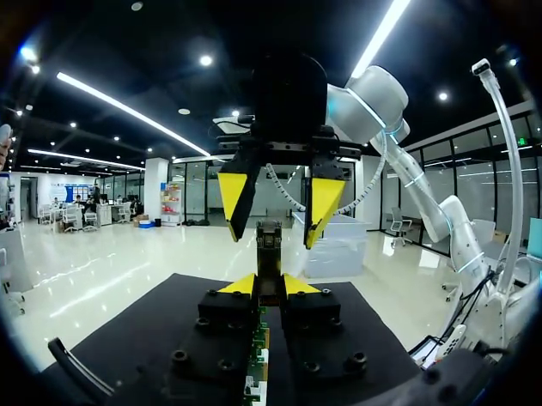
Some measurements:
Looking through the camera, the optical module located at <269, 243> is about 0.4 ft away.
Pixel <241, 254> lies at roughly 10.6 ft from the camera.
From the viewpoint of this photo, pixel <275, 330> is 1.1 ft away.
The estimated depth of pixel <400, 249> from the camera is 11.0 ft.
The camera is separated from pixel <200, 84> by 7.1 ft.
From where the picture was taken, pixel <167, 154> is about 17.7 ft away.
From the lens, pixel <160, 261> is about 8.2 ft away.
